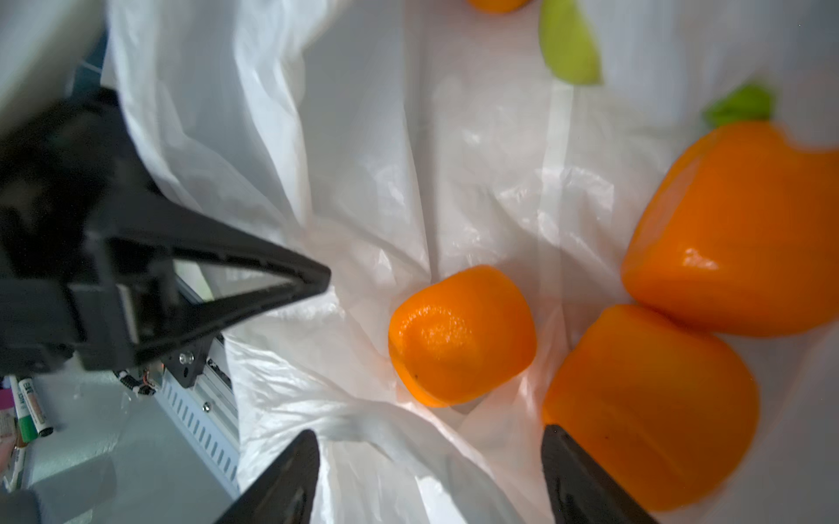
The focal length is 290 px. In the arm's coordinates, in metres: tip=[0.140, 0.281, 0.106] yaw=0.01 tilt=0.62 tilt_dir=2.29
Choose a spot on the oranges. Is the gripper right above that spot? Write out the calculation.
Oranges: at (461, 335)
Going straight down, the gripper lands at: (464, 387)
Error right in the picture ≈ -0.001 m
Error up in the picture ≈ 0.023 m
Picture right, in the arm's axes = (cos(yaw), sin(yaw)) = (cos(0.01), sin(0.01)) = (1.000, 0.010)
Picture up, in the arm's axes = (-sin(yaw), cos(yaw)) = (-0.010, 1.000)
Move = error right · picture right + error up · picture up = -0.001 · (1.000, 0.010) + 0.023 · (-0.010, 1.000) = (-0.001, 0.023) m
New position = tip + move = (0.140, 0.281) + (-0.001, 0.023) = (0.139, 0.304) m
Length of the move = √((-0.001)² + 0.023²) = 0.023 m
Lined up (within 0.02 m)? 0.023 ≥ 0.02, so no
